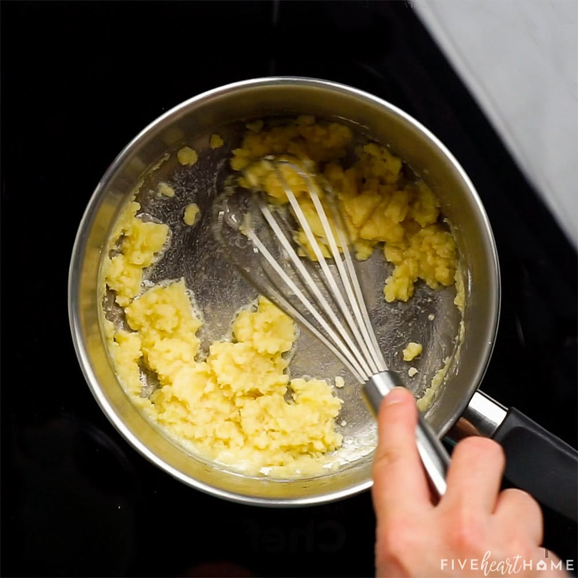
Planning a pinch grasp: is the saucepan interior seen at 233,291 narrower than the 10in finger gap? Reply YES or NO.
YES
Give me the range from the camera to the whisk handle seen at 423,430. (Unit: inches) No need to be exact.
around 15in
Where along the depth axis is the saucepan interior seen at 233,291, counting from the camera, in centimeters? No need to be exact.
around 49cm
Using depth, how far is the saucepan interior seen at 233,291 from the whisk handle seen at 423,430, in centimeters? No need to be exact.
around 15cm
